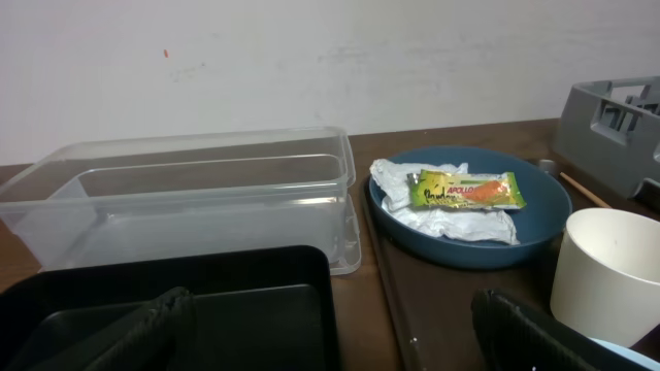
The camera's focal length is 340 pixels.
[request] Which way should the end effector shift to line up with the dark blue plate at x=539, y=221, left or right?
[reply] Right
[request] is the white tissue at x=468, y=226 more right than the gripper fingers
[reply] Yes
[request] Report the distance the cup lies ahead of the fingertips along the gripper's heading. Report lengths in mm. A rough figure will do.
[reply] 91 mm
[request] In the left-right direction, how far is the black tray at x=262, y=292 from the fingers? Report lengths in mm. A rough figure will do.
[reply] Left 65 mm
[request] How far forward until the jaws are level with the dark blue plate? Report lengths in mm. A rough figure will do.
[reply] 221 mm
[request] How far forward must the end effector still travel before its fingertips draw even with the white tissue at x=468, y=226? Report lengths in mm. A rough figure will do.
[reply] 235 mm
[request] Camera view: the cup left or right of the gripper?
[reply] Right
